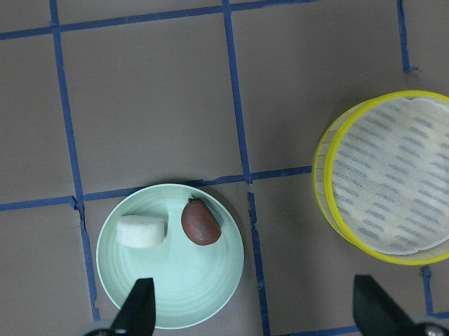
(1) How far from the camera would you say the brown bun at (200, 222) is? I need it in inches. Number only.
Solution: 17.2
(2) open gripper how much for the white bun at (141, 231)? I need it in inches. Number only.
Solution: 1.7
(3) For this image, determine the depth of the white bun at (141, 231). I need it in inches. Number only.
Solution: 18.0
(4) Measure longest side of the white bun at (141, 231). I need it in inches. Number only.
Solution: 2.6
